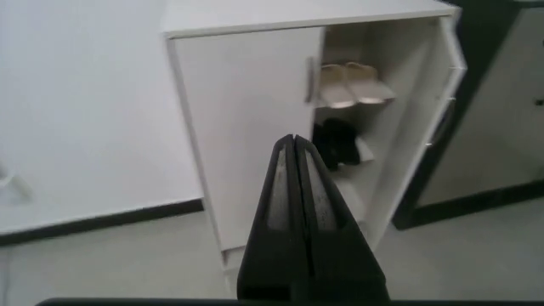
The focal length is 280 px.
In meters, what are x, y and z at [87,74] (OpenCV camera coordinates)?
(-0.392, -0.176, 0.594)

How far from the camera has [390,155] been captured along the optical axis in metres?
0.654

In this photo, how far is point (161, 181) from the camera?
0.834 metres

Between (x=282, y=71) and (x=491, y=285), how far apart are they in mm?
907

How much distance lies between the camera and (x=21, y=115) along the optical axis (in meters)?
0.615

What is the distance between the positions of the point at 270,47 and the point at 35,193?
78.0cm

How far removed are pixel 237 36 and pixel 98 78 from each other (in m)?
0.404

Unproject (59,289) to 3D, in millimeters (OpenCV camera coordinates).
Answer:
(-588, 371, 769)

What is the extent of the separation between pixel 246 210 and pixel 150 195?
0.395 m

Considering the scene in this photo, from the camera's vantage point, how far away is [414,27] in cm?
51.0

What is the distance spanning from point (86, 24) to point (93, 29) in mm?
13

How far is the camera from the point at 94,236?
876mm

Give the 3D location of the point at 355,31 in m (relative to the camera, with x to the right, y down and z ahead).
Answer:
(0.208, -0.306, 0.679)

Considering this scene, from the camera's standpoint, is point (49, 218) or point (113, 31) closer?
point (113, 31)

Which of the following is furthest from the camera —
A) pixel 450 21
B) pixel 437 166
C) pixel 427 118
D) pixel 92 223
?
pixel 92 223

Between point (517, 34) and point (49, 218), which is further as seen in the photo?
point (49, 218)

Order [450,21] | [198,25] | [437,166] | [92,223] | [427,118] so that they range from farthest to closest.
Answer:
[92,223] → [437,166] → [427,118] → [450,21] → [198,25]

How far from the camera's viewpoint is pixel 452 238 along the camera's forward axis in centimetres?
91.2

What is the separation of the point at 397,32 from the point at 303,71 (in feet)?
0.879

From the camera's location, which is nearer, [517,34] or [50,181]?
[517,34]

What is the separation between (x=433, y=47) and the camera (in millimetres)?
476

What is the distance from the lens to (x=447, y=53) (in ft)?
1.531

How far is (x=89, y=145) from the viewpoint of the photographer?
70.2 centimetres
